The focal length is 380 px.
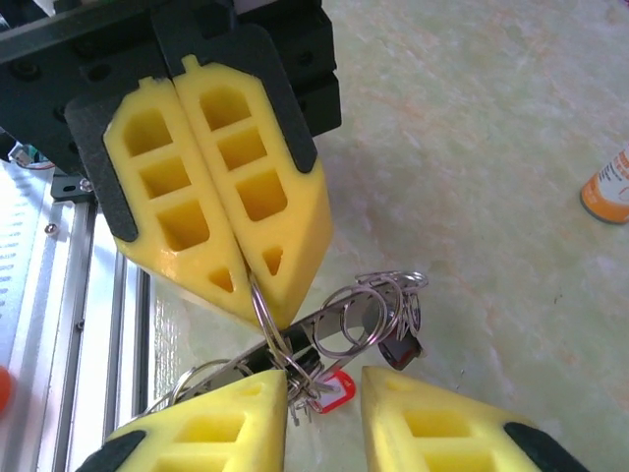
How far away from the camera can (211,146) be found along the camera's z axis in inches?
3.48

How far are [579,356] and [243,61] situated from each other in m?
0.336

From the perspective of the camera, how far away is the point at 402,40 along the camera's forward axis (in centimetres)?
51.5

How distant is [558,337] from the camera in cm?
30.6

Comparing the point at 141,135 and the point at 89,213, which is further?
the point at 89,213

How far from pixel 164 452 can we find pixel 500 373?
29.2 centimetres

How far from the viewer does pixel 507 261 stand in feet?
1.122

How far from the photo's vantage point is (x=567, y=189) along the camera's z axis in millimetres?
389

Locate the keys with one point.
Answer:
[398, 350]

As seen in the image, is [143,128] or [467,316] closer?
[143,128]

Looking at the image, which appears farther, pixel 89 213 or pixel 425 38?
pixel 425 38

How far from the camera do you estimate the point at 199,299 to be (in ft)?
0.291

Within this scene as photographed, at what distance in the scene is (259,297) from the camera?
86 millimetres

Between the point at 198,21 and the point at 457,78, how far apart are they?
0.459m

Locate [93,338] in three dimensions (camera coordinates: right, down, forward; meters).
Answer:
(-0.172, 0.079, 0.292)

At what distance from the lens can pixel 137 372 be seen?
281 mm

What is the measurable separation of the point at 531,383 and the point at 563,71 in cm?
42.1

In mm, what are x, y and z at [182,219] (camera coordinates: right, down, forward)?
(-32, -4, 91)

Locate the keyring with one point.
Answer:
(344, 320)
